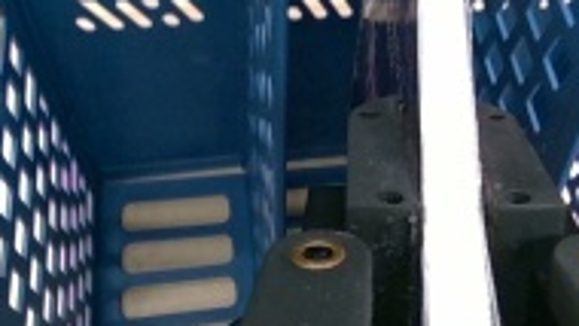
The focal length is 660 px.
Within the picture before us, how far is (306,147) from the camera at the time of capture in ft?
1.277

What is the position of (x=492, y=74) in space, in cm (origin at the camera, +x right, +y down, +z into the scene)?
(7.3, -3.2, 23.2)

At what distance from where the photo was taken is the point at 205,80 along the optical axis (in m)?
0.317

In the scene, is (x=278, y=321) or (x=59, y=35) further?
(x=59, y=35)

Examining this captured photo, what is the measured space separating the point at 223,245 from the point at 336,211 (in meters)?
0.287

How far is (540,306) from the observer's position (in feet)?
0.254

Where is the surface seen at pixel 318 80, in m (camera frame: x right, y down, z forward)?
(0.015, -0.041, 0.325)

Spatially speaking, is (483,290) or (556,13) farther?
(556,13)

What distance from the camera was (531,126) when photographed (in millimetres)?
203

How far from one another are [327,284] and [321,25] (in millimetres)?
227

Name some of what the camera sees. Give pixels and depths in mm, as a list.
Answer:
- magazine (452, 138): 82 mm
- rack (31, 62): 262 mm

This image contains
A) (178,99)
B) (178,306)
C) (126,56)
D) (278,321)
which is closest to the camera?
(278,321)

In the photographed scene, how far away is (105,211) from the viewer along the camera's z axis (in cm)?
38.0

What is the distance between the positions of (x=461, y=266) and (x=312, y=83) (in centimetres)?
25.8

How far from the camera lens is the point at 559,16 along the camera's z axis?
17.8 cm

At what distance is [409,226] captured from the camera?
80mm

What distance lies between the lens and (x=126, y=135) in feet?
1.154

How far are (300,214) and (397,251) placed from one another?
0.299 meters
